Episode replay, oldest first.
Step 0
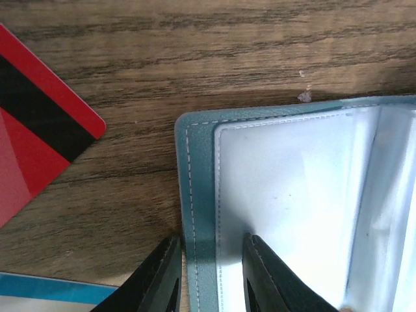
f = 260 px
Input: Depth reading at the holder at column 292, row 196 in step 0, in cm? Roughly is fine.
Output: 10
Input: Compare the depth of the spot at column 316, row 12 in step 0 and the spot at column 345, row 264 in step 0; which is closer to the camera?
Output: spot at column 316, row 12 in step 0
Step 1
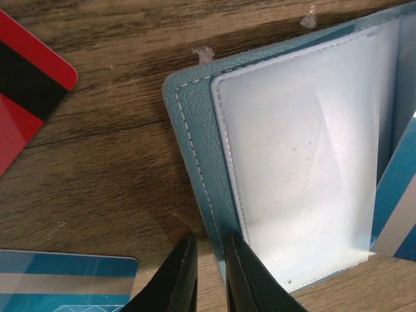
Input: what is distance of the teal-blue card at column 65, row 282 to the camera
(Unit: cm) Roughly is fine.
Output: 9
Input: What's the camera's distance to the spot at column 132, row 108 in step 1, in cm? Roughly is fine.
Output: 7
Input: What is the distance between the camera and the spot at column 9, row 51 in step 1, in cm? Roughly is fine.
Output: 6
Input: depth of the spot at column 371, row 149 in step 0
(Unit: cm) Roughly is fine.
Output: 10
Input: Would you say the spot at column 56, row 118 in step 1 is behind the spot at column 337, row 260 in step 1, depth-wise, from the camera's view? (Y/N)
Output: N
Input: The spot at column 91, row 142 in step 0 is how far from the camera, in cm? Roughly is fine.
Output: 8
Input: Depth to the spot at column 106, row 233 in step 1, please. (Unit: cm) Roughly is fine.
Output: 9
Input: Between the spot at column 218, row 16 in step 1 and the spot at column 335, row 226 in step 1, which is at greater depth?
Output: spot at column 335, row 226 in step 1
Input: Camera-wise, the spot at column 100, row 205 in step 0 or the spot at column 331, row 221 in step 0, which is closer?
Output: spot at column 100, row 205 in step 0
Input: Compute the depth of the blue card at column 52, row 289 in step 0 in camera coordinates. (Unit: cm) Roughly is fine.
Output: 9
